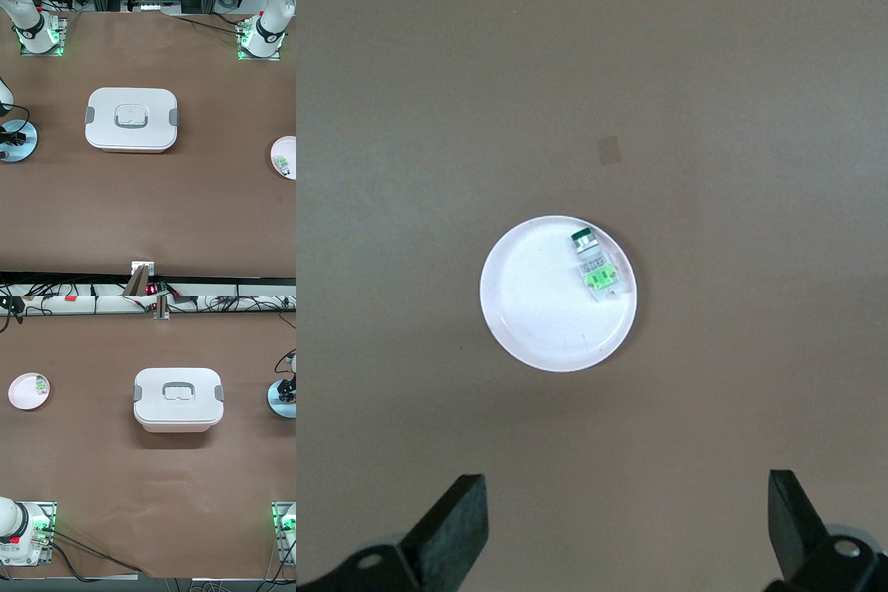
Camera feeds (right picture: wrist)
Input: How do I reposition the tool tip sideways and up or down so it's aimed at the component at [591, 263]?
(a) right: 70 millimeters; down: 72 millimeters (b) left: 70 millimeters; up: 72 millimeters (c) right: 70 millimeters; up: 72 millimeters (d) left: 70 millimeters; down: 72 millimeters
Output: (b)
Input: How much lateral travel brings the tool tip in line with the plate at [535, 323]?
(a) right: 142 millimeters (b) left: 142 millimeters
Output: (b)
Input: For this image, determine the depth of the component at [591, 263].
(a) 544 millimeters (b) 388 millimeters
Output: (a)
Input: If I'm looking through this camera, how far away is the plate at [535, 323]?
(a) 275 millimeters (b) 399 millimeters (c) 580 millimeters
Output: (c)
